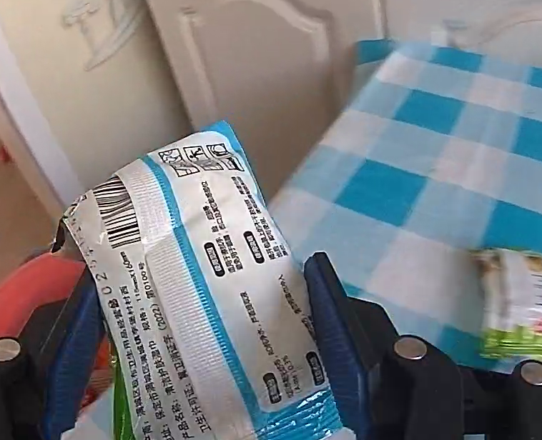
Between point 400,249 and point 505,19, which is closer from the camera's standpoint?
point 400,249

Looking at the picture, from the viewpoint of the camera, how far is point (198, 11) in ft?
1.987

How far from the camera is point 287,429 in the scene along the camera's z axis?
4.17 inches

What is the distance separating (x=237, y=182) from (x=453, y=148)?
27.2 centimetres

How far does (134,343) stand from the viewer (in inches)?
4.25

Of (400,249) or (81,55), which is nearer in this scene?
(400,249)

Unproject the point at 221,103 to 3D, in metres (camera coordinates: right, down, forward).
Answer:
(-0.085, -0.201, 0.739)

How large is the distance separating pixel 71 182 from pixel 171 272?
0.679 m

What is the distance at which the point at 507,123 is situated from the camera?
34.8 cm

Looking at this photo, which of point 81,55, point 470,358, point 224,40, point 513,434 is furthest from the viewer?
point 81,55

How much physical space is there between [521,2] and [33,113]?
684 mm

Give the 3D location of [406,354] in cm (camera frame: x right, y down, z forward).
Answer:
(2.6, 2.6, 7.8)

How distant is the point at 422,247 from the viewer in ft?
0.942

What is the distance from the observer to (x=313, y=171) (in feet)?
1.170

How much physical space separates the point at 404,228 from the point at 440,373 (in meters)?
0.237

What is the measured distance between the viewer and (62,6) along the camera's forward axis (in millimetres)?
609

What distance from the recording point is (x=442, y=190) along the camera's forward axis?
315 mm

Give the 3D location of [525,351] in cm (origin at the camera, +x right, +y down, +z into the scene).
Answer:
(14.3, 7.8, 21.0)

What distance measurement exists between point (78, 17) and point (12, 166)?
1250 mm

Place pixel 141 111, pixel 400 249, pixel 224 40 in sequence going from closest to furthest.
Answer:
1. pixel 400 249
2. pixel 224 40
3. pixel 141 111

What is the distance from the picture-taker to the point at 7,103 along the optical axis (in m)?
0.561

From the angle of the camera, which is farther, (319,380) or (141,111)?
(141,111)

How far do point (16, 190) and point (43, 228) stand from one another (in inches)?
13.01
